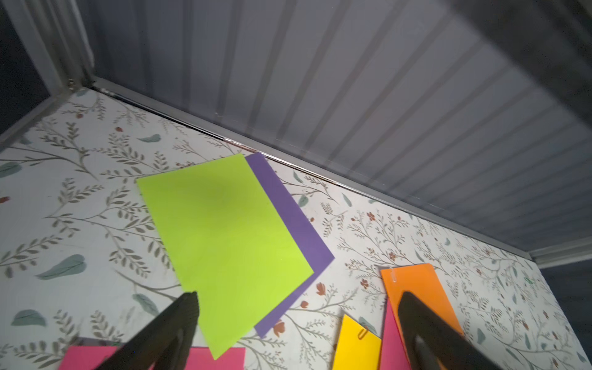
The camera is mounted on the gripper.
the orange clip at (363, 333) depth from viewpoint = 11.3 in
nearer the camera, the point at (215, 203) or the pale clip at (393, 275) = the point at (215, 203)
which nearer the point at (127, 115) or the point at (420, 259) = the point at (127, 115)
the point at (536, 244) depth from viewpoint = 24.5 in
